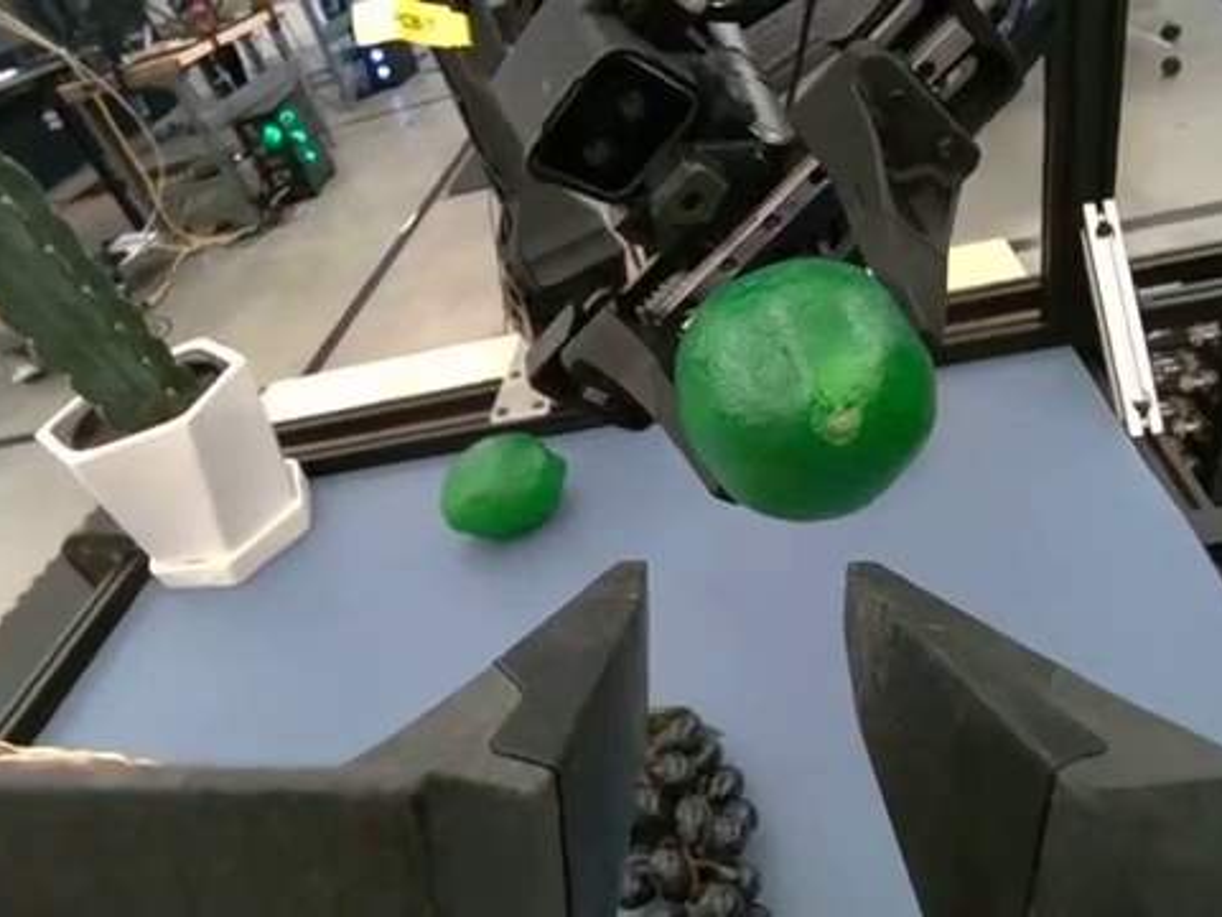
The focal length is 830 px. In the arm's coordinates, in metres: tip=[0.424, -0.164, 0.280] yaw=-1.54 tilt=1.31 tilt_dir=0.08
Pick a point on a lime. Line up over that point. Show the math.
Lime: at (805, 388)
Going straight down, the gripper lands: below the image
Offset right in the image ≈ 0.018 m
Offset up in the image ≈ 0.081 m
Image right, in the arm's axes = (cos(yaw), sin(yaw)) = (cos(-1.54), sin(-1.54)) = (0.031, -1.000)
Image up, in the arm's axes = (-sin(yaw), cos(yaw)) = (1.000, 0.031)
Move = offset right × image right + offset up × image up = 0.018 × (0.031, -1.000) + 0.081 × (1.000, 0.031) = (0.082, -0.015) m
Target = tip + move = (0.424, -0.164) + (0.082, -0.015) = (0.506, -0.179) m
Distance to move = √(0.082² + (-0.015)²) = 0.083 m
Lined up before moving (within 0.02 m)? 0.083 ≥ 0.02, so no
